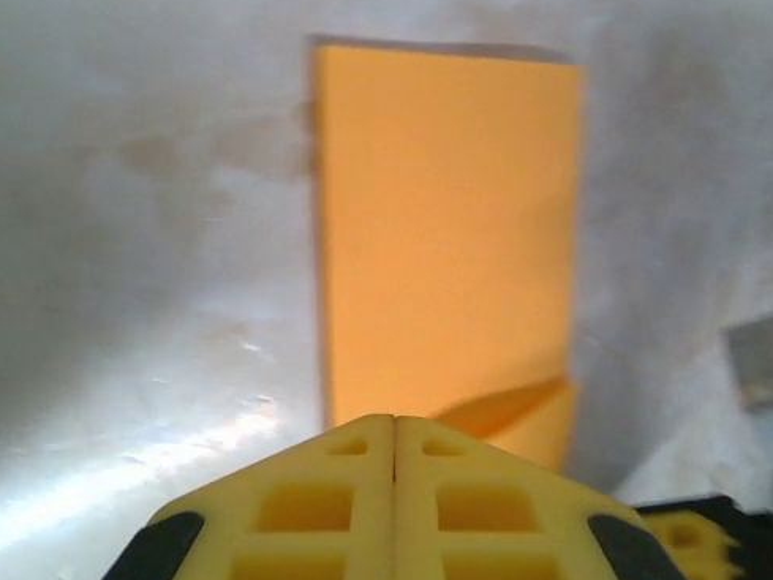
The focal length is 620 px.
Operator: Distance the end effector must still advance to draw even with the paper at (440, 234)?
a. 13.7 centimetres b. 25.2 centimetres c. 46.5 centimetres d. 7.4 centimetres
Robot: d.
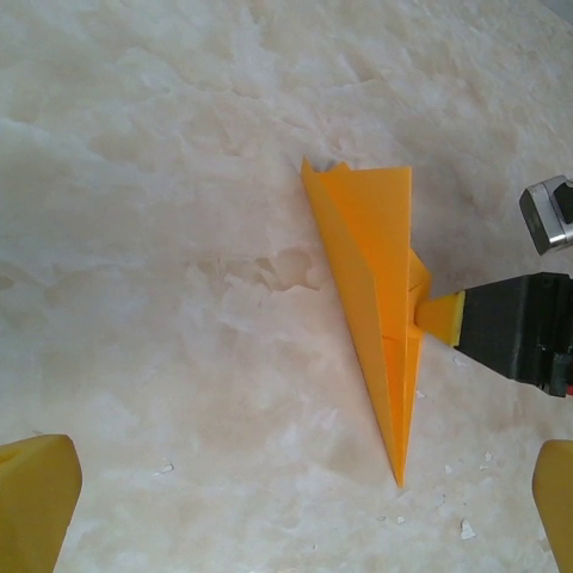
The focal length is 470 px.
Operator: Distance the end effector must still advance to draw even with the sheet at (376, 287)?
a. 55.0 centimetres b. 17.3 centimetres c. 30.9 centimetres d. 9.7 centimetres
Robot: b.
